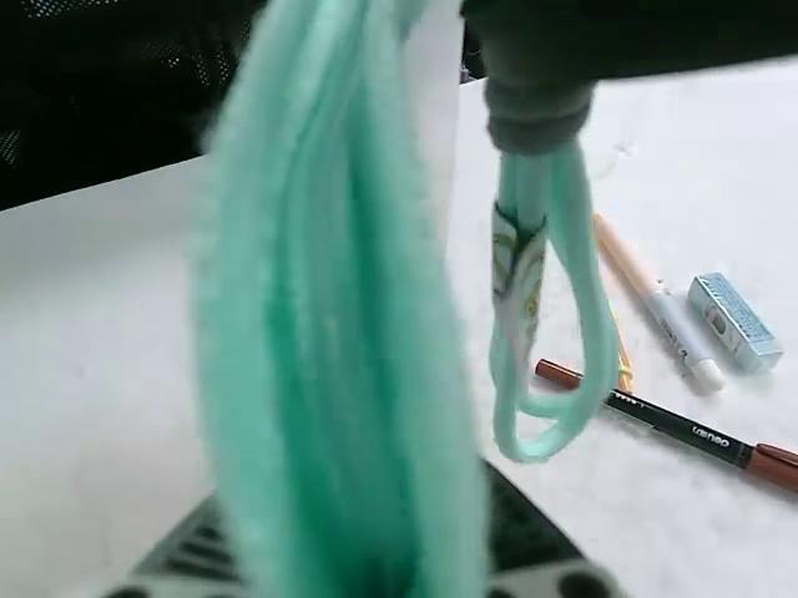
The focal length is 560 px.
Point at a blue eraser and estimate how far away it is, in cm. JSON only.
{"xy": [736, 322], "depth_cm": 29.3}
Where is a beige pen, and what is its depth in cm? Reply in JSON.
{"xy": [648, 300], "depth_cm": 31.9}
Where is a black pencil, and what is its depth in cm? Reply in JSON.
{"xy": [673, 422], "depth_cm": 25.8}
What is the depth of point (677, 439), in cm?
25.7
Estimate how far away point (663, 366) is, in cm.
28.9
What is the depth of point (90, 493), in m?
0.256
